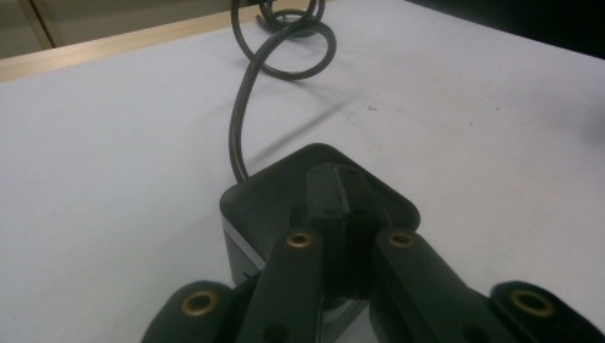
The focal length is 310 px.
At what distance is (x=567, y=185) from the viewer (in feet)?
0.733

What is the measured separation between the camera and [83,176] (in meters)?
0.193

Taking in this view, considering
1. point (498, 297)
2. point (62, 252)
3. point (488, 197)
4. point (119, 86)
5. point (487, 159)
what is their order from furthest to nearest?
1. point (119, 86)
2. point (487, 159)
3. point (488, 197)
4. point (62, 252)
5. point (498, 297)

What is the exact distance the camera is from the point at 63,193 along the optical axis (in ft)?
0.598

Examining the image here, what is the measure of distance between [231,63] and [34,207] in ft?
0.671

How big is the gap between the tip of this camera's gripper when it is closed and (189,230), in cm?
9.7

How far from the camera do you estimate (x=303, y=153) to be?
128mm

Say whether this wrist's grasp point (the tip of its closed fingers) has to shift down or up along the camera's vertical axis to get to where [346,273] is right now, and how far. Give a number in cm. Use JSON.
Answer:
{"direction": "down", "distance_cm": 1.8}

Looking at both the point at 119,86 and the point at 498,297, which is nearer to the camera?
the point at 498,297

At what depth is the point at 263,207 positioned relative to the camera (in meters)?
0.113

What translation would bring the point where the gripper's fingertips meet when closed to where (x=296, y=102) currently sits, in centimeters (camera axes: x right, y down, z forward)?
(-1.5, -6.8, 15.7)

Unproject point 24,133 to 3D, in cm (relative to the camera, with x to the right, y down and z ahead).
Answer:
(-19.5, -2.7, 21.6)

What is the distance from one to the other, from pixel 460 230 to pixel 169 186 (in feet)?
0.593

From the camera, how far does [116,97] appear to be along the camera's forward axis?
0.254m

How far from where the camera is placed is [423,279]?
0.059 m

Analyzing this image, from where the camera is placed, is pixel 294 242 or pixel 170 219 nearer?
pixel 294 242

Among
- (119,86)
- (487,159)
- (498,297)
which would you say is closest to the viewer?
(498,297)

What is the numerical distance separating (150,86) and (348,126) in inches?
6.92

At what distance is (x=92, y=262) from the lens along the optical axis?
15.5cm

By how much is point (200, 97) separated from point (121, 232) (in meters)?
0.136

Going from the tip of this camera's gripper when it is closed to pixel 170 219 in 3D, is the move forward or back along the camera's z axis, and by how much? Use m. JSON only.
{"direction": "forward", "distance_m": 0.063}

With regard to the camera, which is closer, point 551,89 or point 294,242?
point 294,242

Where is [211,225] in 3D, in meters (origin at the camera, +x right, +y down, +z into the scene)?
(-0.051, 0.030, 0.175)

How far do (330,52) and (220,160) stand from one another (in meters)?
0.123

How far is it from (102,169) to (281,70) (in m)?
0.184

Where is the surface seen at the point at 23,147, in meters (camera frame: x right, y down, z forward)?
(-0.188, -0.016, 0.206)

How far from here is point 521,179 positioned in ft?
0.737
